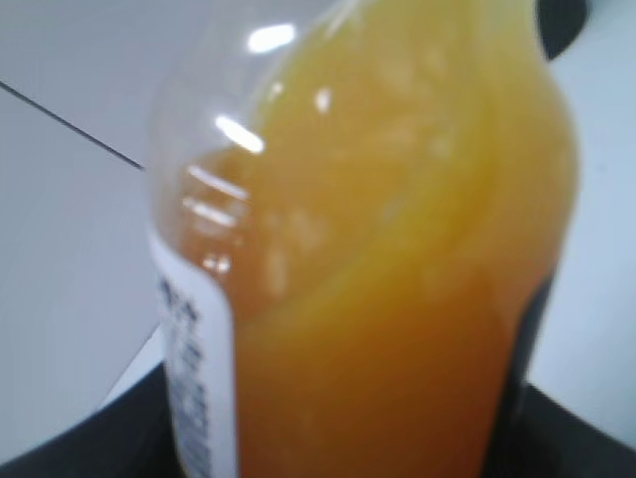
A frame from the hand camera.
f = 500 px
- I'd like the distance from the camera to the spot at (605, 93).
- I'd estimate 210 mm.
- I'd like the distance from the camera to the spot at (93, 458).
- I'd estimate 68 mm.
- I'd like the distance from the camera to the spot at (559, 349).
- I'd estimate 169 mm.
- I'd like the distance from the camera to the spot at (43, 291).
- I'd estimate 382 mm.
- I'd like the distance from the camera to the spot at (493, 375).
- I'd estimate 92 mm.
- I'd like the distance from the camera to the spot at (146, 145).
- I'd estimate 360 mm.
